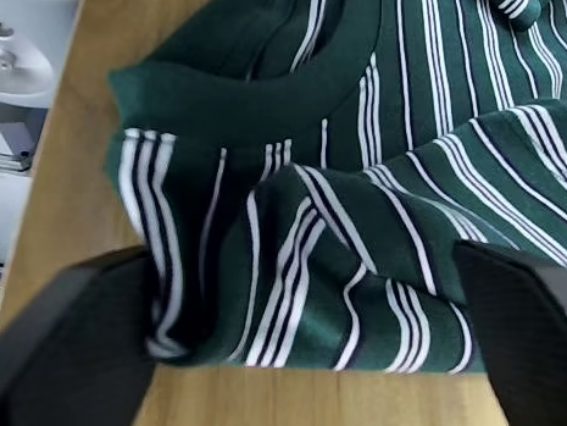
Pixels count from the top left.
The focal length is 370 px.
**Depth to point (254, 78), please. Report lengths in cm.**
I'd estimate 12.9 cm.

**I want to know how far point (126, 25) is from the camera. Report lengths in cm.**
The depth is 11.7 cm.

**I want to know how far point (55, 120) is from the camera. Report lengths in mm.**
It's 100 mm away.

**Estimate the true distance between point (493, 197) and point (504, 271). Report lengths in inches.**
About 3.9 in, straight-line.

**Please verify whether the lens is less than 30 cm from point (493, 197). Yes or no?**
yes

